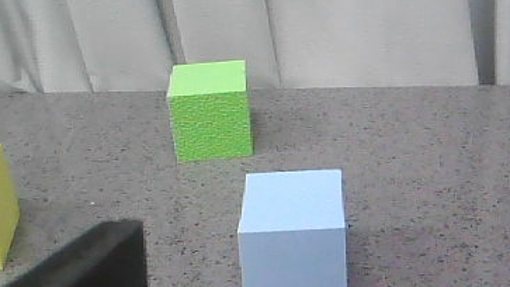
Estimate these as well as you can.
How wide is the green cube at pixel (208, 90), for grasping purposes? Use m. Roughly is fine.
0.06 m
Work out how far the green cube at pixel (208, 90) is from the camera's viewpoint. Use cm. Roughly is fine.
It's 54 cm away.
